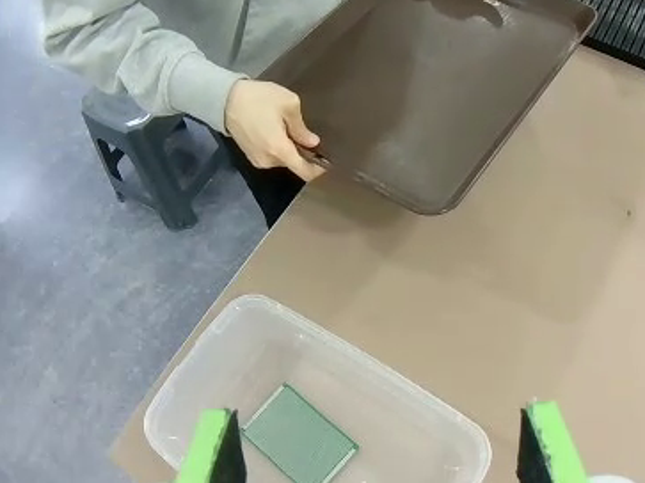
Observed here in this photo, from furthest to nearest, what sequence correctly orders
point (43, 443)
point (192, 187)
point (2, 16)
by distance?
1. point (2, 16)
2. point (192, 187)
3. point (43, 443)

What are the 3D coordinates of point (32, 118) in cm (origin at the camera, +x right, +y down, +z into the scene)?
(-112.6, -46.7, 228.0)

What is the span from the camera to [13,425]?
1.69 m

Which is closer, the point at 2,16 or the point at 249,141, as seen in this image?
the point at 249,141

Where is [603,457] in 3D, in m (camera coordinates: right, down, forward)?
(0.316, 0.250, 0.655)

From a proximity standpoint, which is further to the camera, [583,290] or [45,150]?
[45,150]

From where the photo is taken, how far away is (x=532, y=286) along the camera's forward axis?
76.7cm

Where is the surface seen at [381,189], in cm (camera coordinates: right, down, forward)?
(5.9, -5.3, 64.8)

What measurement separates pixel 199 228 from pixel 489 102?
1.36 metres

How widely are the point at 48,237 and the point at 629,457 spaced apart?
6.110 feet

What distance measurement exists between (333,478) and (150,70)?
498mm

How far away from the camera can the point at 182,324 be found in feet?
5.87

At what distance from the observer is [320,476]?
0.69 metres

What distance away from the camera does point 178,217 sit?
189.2 centimetres

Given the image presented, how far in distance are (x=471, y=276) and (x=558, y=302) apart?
11.5 centimetres

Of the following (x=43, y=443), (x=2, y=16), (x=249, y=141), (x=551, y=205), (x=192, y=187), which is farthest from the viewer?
(x=2, y=16)

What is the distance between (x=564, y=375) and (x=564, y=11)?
18.08 inches

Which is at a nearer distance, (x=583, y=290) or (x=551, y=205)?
(x=583, y=290)

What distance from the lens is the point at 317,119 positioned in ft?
2.40

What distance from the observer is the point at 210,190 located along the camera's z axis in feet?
6.55

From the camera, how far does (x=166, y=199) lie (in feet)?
5.96

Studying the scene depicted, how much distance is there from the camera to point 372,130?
0.71 meters

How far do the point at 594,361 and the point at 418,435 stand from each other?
0.23 meters
